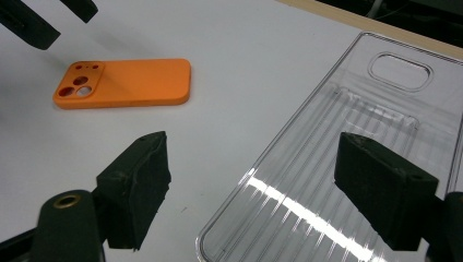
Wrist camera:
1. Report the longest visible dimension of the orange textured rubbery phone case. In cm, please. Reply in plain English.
The length of the orange textured rubbery phone case is about 14.8 centimeters.
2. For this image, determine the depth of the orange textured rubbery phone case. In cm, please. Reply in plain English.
Relative to the camera, the orange textured rubbery phone case sits at a depth of 27.7 centimeters.
